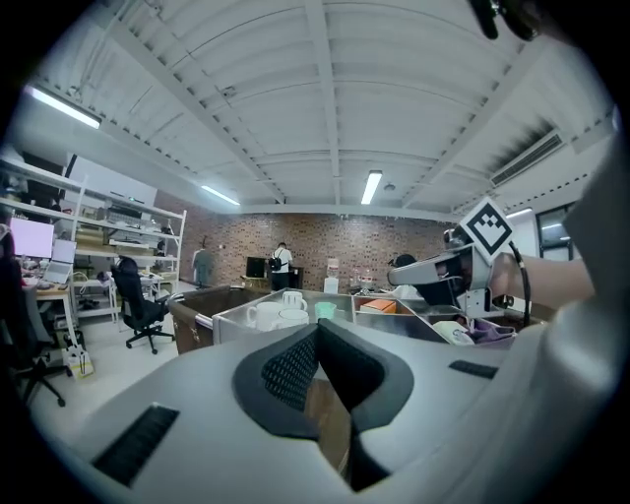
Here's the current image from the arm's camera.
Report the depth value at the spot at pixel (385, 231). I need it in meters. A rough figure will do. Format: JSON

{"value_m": 3.5}

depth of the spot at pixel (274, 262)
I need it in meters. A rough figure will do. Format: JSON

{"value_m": 2.9}

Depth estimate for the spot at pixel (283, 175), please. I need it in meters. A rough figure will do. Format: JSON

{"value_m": 2.8}

